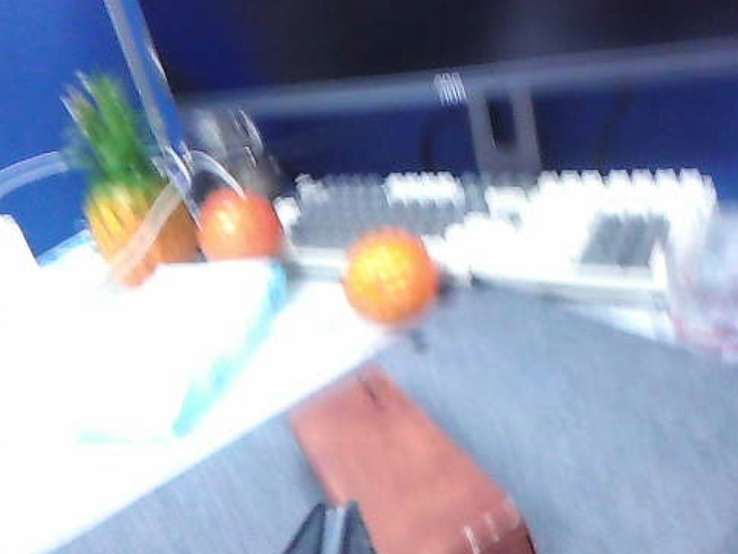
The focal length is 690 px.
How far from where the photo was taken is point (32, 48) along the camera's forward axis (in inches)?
33.12

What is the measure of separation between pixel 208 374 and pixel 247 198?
0.639 ft

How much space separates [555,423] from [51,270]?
2.043ft

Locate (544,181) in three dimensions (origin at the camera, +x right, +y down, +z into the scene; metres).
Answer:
(0.162, -0.088, 0.633)

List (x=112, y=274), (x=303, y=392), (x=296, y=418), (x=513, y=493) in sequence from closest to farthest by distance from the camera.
(x=513, y=493) < (x=296, y=418) < (x=303, y=392) < (x=112, y=274)

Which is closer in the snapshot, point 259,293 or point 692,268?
point 692,268

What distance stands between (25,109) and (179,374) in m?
0.512

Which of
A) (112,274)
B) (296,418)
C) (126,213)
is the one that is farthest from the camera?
(112,274)

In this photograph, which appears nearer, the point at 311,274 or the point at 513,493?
the point at 513,493

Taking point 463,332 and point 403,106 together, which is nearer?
point 463,332

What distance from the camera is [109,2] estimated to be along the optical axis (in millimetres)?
902

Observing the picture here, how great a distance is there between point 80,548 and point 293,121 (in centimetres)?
54.4

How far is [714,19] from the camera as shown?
0.437 metres

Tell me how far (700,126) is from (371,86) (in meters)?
0.288

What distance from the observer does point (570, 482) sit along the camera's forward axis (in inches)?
13.19

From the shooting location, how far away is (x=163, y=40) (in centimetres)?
66.8

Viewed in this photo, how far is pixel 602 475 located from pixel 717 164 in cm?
38.4

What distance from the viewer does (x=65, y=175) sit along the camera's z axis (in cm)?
88.9

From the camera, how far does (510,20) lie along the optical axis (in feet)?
1.644

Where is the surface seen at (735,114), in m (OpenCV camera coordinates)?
(0.309, -0.138, 0.572)

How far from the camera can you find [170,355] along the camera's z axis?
52.6 centimetres

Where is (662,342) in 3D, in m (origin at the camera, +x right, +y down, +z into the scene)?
(0.174, 0.039, 0.410)

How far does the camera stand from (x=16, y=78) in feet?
2.726
